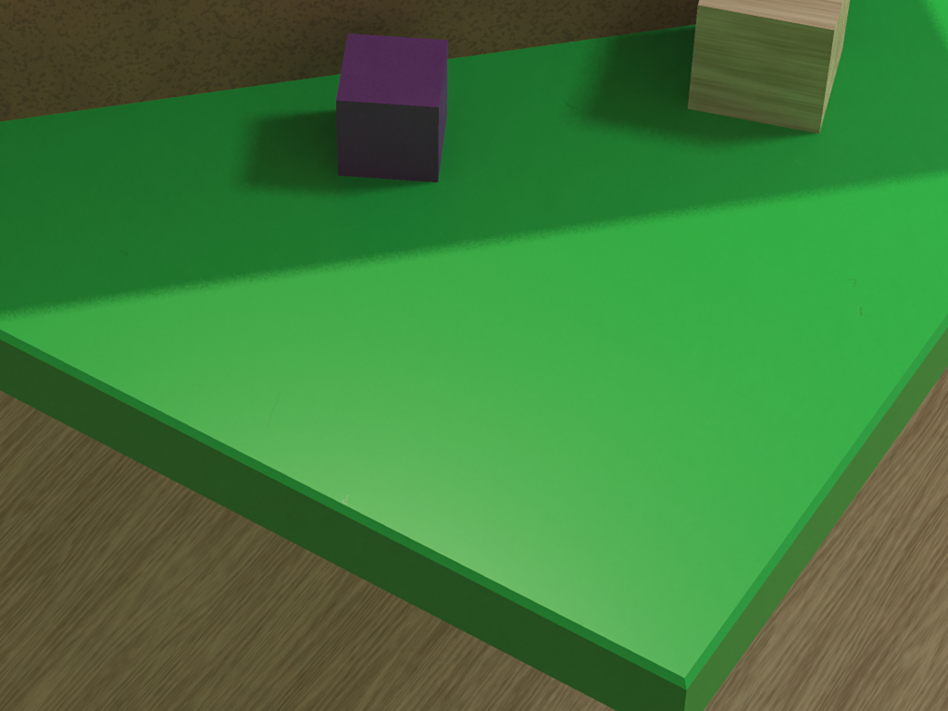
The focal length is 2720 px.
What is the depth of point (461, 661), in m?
1.601
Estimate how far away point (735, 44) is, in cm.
89.8
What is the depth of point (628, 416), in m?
0.827
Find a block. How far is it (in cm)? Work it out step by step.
Position in the image: (392, 107)
Opposite edges: (386, 178), (396, 37)
Size in the image = √((396 − 386)² + (178 − 37)²) = 141 px
Real size ≈ 4.6 cm
Depth = focal length × real size / size in the image = 2720 × 4.6 / 141 = 88.7 cm
